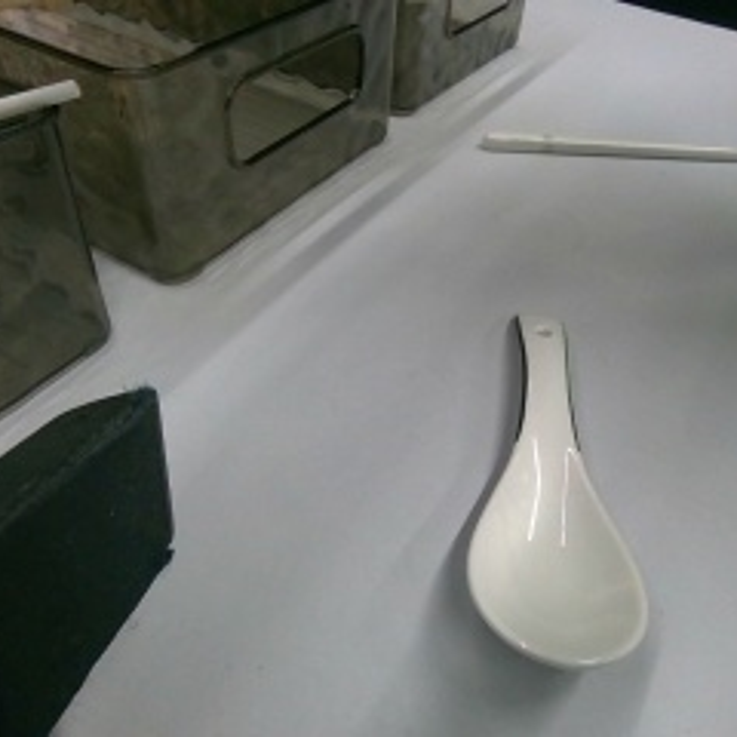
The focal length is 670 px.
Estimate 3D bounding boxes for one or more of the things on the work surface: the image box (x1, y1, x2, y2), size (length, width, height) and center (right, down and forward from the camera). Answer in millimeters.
- white ceramic spoon: [467, 316, 648, 669]; [120, 42, 20]; [47, 27, 188] mm

